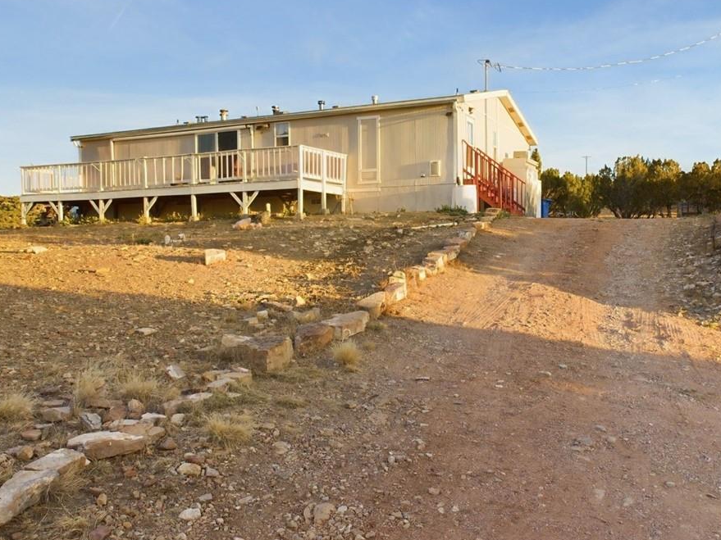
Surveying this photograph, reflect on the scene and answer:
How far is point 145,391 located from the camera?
5718mm

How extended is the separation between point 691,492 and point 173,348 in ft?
16.8

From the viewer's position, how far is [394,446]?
17.0 ft

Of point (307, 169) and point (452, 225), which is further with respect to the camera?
point (307, 169)

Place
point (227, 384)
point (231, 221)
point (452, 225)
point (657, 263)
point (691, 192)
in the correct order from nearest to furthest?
point (227, 384) < point (657, 263) < point (452, 225) < point (231, 221) < point (691, 192)

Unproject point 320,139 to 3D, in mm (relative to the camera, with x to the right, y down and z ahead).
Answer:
(-1307, -4383, 21824)

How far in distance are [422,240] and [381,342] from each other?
6254 millimetres

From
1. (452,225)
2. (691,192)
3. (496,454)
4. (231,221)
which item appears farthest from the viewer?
(691,192)

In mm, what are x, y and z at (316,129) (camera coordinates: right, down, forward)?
(-1448, -4744, 21831)

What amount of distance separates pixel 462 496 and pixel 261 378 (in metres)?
2.57

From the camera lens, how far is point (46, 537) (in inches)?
152

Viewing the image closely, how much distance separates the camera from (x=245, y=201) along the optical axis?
66.9ft

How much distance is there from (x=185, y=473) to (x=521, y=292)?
270 inches

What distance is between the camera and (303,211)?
19.7 metres

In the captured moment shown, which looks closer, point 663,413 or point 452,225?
point 663,413

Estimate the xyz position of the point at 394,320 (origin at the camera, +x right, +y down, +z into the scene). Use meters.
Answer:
(0.47, 0.65, 8.70)

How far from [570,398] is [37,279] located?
336 inches

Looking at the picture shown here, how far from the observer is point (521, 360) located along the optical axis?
7328mm

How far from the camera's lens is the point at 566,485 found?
4.55m

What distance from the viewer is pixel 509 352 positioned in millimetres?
7593

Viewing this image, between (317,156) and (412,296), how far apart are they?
11.2 metres

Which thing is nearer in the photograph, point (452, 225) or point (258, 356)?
point (258, 356)

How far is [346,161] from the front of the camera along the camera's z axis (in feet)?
70.3
